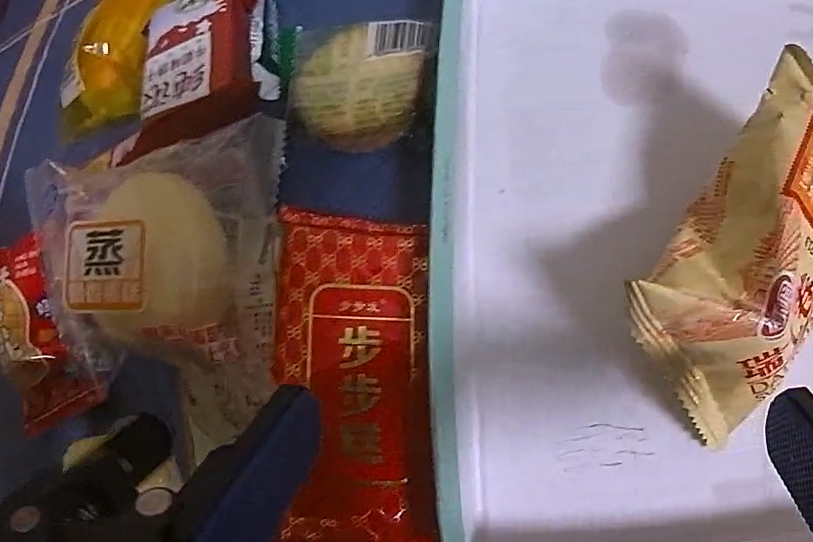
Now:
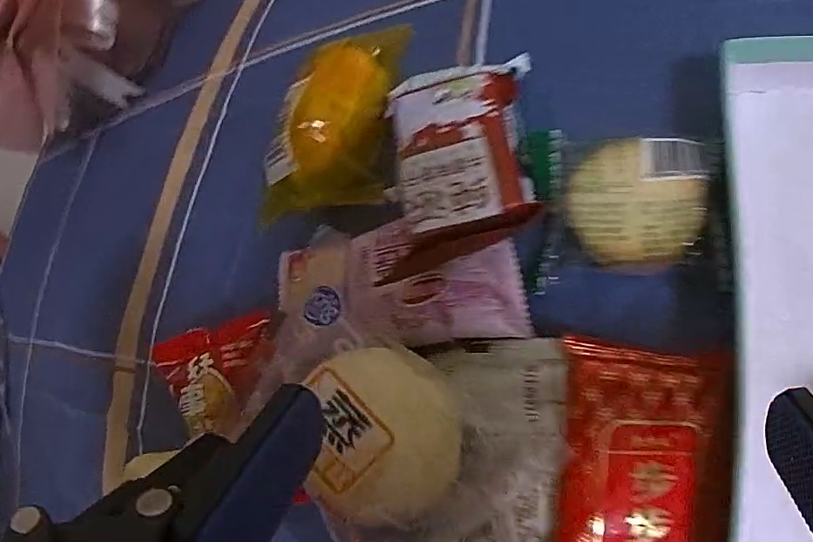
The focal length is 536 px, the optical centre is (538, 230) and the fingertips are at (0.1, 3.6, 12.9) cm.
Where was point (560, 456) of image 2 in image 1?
[275, 325]
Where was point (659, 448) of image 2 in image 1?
[365, 313]
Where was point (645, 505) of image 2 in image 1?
[353, 372]
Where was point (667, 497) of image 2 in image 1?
[375, 364]
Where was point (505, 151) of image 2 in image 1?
[231, 42]
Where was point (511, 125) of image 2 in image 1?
[257, 26]
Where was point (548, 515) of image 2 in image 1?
[270, 388]
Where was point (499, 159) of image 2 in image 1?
[218, 47]
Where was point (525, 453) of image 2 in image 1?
[250, 328]
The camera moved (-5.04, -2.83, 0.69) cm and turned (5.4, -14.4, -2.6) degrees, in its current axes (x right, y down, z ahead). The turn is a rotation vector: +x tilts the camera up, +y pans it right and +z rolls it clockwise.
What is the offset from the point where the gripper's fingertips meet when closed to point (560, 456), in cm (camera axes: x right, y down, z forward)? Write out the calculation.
In image 1: (275, 325)
Lens distortion: too large to triangulate
Depth ≈ 15.7 cm
Right of the camera ≈ 0.7 cm
Down from the camera ≈ 7.0 cm
Offset = (right, down, depth) - fingertips = (0.7, 7.0, 15.7) - (0.1, 3.6, 12.9) = (0.6, 3.4, 2.8) cm
Would closing now pinch that exact spot? no
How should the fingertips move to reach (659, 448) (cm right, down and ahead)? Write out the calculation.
In image 1: (365, 313)
Lens distortion: too large to triangulate
Depth ≈ 15.1 cm
Right of the camera ≈ 3.7 cm
Down from the camera ≈ 6.6 cm
Offset = (right, down, depth) - fingertips = (3.7, 6.6, 15.1) - (0.1, 3.6, 12.9) = (3.6, 3.0, 2.2) cm
Would closing now pinch that exact spot? no
